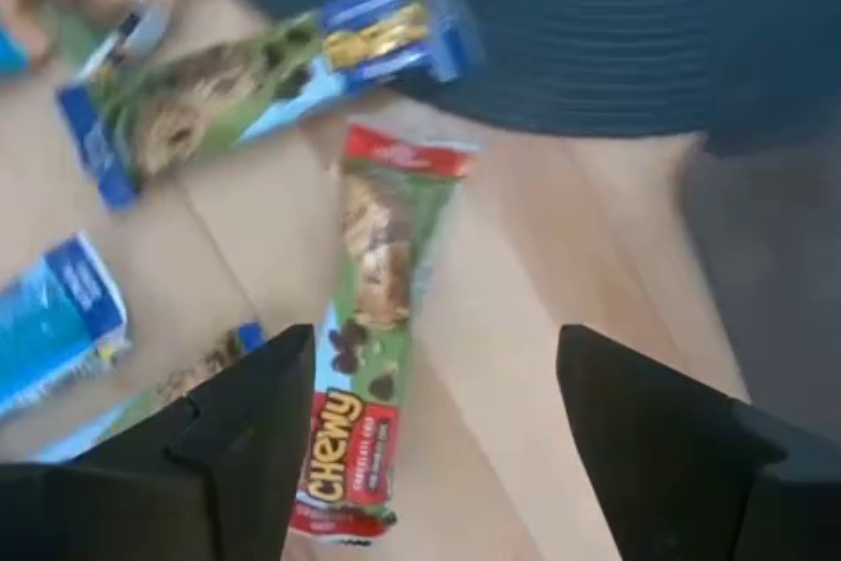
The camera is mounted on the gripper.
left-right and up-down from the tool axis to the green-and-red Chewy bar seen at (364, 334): left by 1.6 cm and down by 3.2 cm
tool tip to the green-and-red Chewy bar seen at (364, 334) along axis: 6.3 cm
